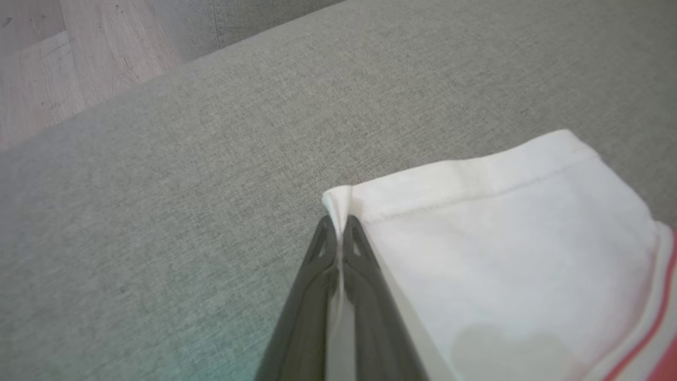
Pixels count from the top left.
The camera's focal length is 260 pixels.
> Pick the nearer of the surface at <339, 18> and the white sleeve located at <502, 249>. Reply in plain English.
The white sleeve located at <502, 249>, by the look of it.
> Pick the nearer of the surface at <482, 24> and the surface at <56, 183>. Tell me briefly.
The surface at <56, 183>, by the look of it.
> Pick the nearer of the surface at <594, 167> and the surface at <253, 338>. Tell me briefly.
The surface at <253, 338>, by the look of it.
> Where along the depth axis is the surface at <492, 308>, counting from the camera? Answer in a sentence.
The camera is 9.7 cm from the surface at <492, 308>.
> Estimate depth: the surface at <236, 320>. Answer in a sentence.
The depth is 9.7 cm.
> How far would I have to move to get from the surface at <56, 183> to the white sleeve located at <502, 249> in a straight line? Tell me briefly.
Looks like 21.1 cm.
